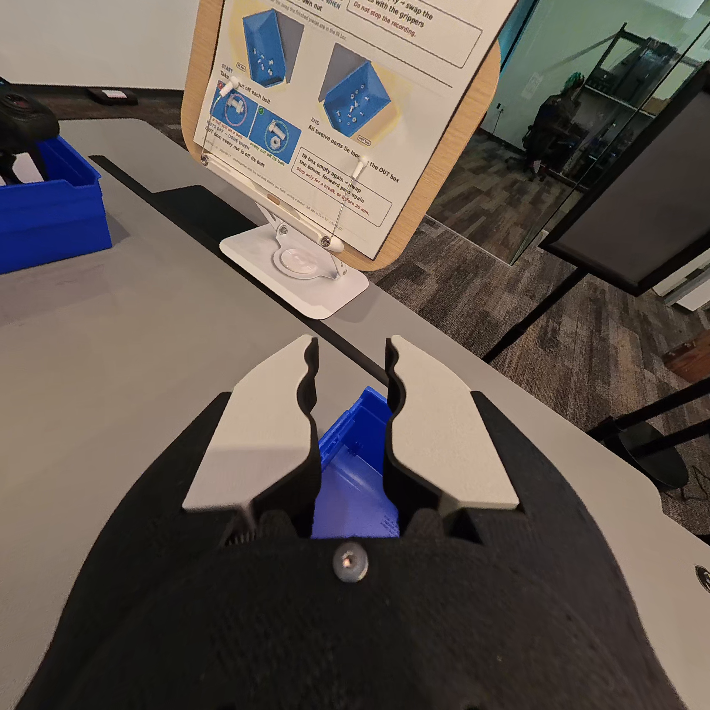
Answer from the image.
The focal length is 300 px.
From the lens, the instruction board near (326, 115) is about 0.32 m away.
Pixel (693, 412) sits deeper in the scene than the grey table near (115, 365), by 1.59 m.
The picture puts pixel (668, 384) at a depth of 2.04 m.
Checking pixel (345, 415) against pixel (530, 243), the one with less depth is pixel (345, 415).
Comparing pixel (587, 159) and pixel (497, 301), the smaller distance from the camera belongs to pixel (497, 301).
